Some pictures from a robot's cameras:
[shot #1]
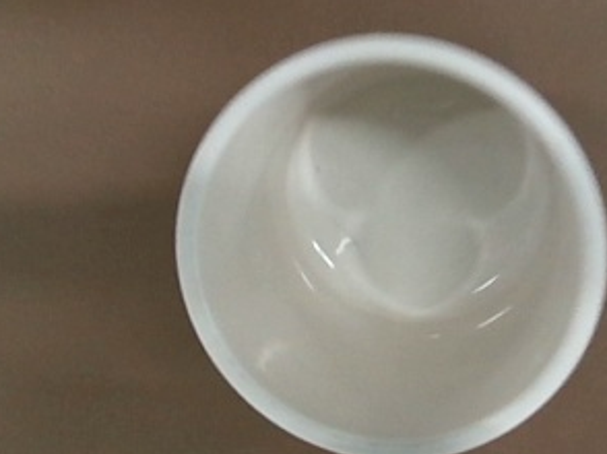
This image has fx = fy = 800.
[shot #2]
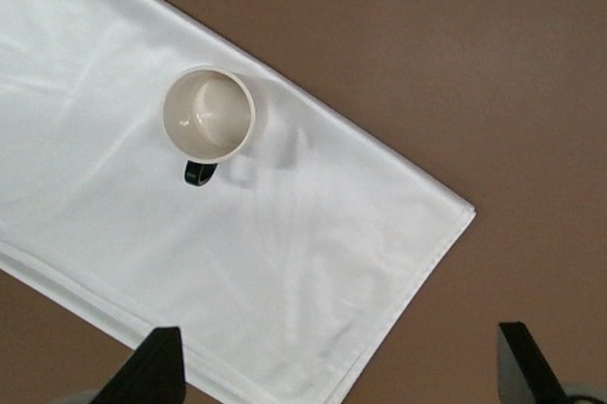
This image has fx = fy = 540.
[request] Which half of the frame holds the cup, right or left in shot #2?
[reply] left
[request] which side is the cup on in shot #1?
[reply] right
